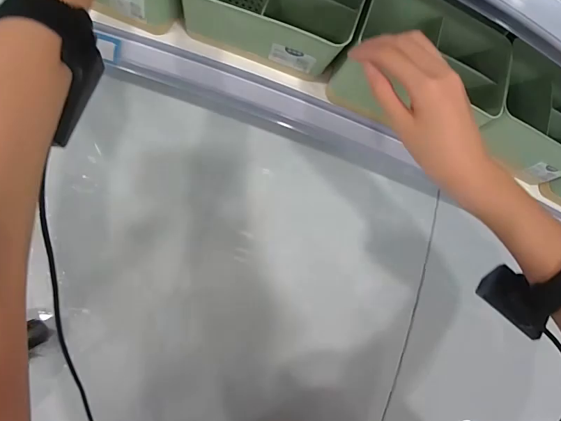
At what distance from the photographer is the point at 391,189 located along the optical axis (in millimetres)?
603

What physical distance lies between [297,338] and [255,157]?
244 mm

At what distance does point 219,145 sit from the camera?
56.6cm

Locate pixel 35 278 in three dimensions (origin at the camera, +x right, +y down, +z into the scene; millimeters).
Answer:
(-307, 88, 472)

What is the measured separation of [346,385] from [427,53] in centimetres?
42.8

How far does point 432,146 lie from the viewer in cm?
27.1

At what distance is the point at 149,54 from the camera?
443 millimetres

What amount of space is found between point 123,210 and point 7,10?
36.3 centimetres

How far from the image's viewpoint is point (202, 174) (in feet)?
1.809

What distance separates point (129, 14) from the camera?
40.3 cm

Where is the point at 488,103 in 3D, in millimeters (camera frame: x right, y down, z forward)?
(213, -107, 392)

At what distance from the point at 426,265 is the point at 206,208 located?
320mm

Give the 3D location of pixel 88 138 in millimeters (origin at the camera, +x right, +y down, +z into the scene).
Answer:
(-254, -95, 525)

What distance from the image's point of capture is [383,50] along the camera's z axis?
0.284m

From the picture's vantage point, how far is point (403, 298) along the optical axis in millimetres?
573

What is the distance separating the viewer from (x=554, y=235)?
0.257 metres

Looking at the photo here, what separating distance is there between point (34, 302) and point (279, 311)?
312 millimetres
